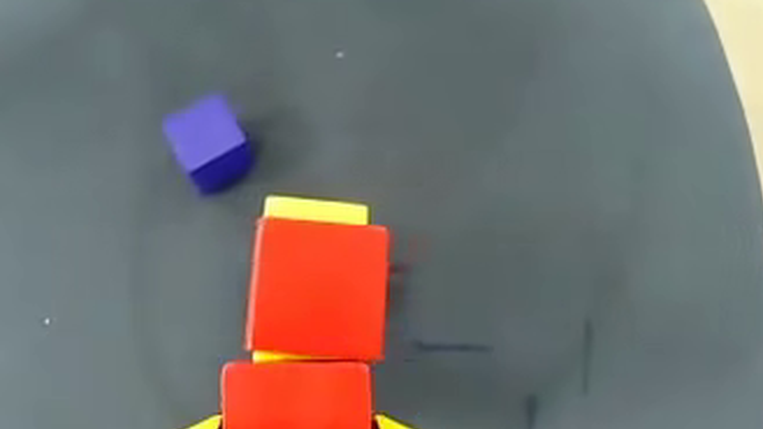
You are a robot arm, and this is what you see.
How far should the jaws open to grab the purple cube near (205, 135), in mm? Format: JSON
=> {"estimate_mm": 30}
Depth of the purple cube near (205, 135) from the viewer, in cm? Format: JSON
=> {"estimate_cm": 21.1}
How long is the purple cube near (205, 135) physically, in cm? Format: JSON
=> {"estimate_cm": 4.3}
